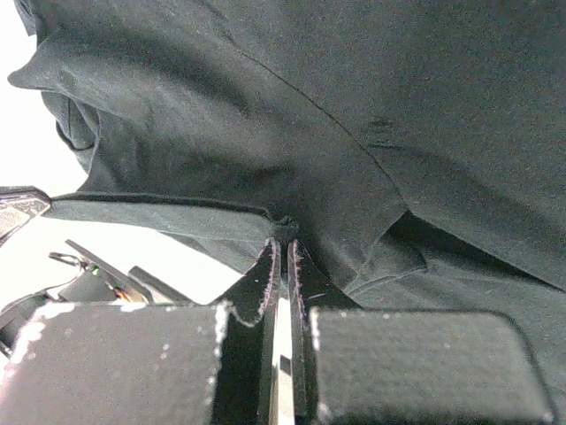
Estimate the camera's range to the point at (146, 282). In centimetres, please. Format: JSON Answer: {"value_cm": 48.7}
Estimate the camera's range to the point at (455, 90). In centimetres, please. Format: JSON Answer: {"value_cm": 12.3}
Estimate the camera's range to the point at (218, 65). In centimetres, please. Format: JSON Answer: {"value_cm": 17.5}
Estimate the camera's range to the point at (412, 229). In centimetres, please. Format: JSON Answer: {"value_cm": 15.7}
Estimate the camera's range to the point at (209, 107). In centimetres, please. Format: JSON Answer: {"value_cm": 18.6}
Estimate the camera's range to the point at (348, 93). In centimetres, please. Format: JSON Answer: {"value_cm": 14.4}
